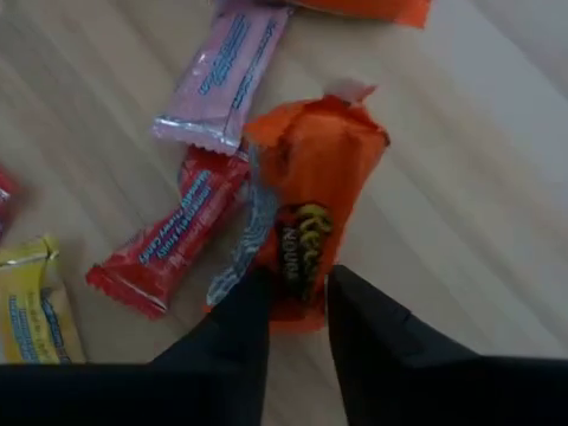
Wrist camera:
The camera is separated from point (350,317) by 80 mm.
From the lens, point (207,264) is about 116 mm away.
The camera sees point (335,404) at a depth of 116 mm.
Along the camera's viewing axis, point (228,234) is 118 mm out.
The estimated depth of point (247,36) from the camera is 115 mm.
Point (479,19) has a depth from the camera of 131 mm.
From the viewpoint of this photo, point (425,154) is 125 mm away.
